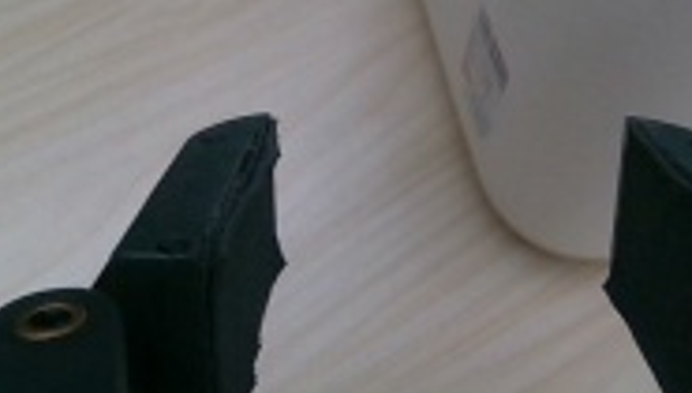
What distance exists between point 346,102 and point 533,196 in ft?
0.256

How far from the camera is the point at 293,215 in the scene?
252mm

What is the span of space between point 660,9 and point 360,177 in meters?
0.120

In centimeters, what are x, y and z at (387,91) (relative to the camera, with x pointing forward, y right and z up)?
(27.7, 1.4, 3.6)

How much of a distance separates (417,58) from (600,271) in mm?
96

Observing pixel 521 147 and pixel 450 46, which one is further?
pixel 450 46

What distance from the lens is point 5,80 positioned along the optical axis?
0.268 m

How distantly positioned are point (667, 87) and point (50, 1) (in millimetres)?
211

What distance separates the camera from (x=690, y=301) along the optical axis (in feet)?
0.274

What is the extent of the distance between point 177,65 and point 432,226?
0.335 ft

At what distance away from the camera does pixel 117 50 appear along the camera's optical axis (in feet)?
0.909

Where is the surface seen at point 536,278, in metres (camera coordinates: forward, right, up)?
(0.247, 0.058, -0.025)

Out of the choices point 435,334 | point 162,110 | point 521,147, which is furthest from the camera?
point 162,110

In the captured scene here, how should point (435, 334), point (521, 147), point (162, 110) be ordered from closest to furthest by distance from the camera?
point (521, 147), point (435, 334), point (162, 110)

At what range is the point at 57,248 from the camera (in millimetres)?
242

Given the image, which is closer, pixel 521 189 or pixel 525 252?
pixel 521 189

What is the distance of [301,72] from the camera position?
27.8 cm

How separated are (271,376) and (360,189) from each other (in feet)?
0.212

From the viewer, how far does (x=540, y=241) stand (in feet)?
0.784

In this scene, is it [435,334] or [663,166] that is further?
[435,334]

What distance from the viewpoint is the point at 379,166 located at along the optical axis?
0.261 metres

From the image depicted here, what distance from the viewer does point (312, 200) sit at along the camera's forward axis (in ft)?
0.836

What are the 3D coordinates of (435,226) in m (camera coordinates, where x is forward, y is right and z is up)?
(0.253, 0.028, -0.009)
